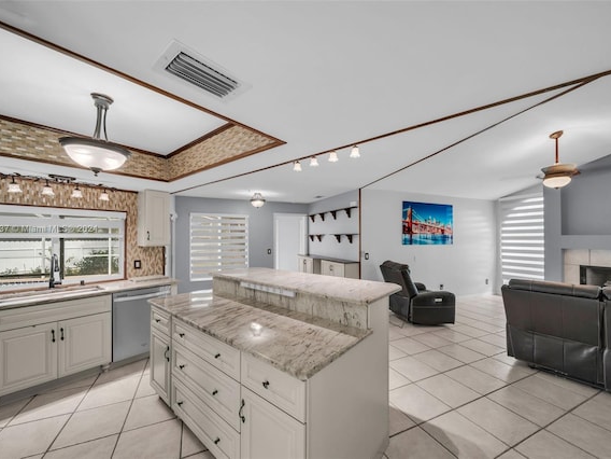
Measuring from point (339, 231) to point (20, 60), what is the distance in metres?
5.29

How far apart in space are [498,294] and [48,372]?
895 cm

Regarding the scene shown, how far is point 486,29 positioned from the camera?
3.97ft

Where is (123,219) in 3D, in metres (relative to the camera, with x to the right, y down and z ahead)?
(-2.78, -0.15, 4.06)

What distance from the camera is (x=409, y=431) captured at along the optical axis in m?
2.15

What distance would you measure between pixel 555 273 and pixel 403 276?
3688 millimetres

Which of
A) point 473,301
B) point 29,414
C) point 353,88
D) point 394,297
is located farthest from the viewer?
point 473,301

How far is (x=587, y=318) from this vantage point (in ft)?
8.87

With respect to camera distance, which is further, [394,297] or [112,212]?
[394,297]

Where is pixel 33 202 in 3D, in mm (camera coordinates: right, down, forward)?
(-3410, -343, 3345)

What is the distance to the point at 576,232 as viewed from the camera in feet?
18.1

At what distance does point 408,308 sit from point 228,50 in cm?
459

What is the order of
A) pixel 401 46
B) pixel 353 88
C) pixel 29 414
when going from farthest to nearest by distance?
pixel 29 414, pixel 353 88, pixel 401 46

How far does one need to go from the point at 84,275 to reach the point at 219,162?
2.73 meters

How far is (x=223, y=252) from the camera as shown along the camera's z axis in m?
5.89

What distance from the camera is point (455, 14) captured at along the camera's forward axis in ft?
3.65

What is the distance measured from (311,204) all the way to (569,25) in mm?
6090

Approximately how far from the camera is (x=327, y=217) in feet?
21.5

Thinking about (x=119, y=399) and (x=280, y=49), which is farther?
(x=119, y=399)

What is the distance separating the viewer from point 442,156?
4.16 m

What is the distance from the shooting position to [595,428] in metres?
2.17

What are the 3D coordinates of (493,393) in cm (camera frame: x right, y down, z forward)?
(186, 163, 266)

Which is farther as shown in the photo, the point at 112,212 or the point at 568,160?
the point at 568,160
